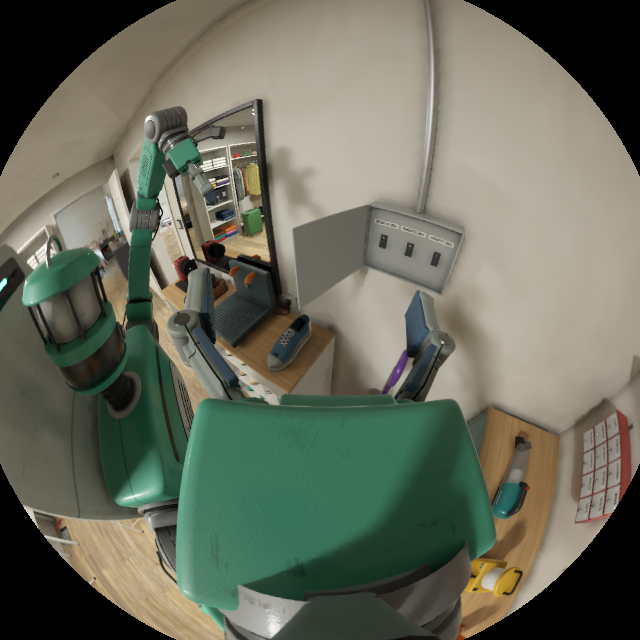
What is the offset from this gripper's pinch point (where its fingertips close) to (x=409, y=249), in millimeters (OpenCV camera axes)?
(247, -176, 395)

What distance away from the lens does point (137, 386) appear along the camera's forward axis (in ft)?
0.880

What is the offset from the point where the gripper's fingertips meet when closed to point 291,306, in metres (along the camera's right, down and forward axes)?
(-0.144, -0.052, 0.948)

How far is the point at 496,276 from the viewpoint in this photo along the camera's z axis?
0.441 metres

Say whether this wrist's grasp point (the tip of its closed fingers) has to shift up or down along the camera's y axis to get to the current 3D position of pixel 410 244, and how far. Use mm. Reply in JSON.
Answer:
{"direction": "up", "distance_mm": 188}

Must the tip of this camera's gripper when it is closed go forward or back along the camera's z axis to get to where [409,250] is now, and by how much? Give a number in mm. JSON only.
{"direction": "forward", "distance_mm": 396}

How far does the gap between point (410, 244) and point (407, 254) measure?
30 mm

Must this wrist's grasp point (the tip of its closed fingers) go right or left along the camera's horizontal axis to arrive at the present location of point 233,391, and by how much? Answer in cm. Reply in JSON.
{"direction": "left", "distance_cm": 2.7}

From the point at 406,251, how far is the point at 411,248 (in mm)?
17

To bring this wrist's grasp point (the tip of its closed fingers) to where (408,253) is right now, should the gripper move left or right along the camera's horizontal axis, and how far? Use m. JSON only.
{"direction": "right", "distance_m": 0.246}

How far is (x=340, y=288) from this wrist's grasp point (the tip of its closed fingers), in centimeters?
71.0

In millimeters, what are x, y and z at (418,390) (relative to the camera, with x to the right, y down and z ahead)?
(38, 27, 72)

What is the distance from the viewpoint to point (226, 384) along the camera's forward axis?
0.201 ft

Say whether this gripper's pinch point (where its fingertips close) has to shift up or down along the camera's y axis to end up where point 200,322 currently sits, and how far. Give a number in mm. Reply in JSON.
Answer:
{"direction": "down", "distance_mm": 18}

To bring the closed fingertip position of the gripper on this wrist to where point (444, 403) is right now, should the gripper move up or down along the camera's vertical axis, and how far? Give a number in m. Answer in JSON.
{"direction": "down", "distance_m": 0.040}

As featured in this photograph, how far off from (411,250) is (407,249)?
0.012 meters

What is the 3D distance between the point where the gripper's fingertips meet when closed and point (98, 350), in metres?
0.292

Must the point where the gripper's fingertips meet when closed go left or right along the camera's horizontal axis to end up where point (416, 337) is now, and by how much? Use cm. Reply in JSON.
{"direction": "right", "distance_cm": 5.3}

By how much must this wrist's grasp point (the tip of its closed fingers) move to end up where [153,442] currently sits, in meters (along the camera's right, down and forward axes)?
(-0.249, 0.202, 0.084)

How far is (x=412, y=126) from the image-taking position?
32.7cm
